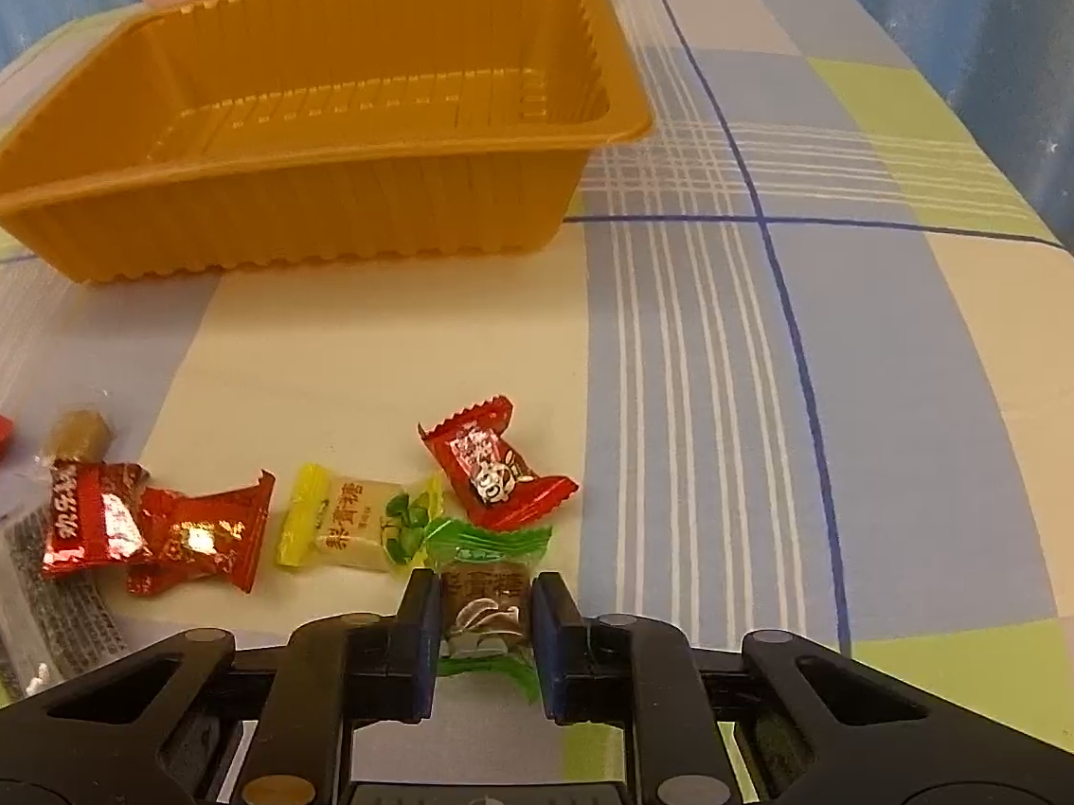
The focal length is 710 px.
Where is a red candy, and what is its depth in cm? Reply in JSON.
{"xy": [497, 475], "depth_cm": 18.8}
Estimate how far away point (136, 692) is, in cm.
7.6
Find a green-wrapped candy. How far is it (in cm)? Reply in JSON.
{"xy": [483, 599], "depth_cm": 13.7}
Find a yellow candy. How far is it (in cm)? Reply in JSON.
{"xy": [346, 532], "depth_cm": 18.6}
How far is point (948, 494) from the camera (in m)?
0.185
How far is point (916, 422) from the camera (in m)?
0.202
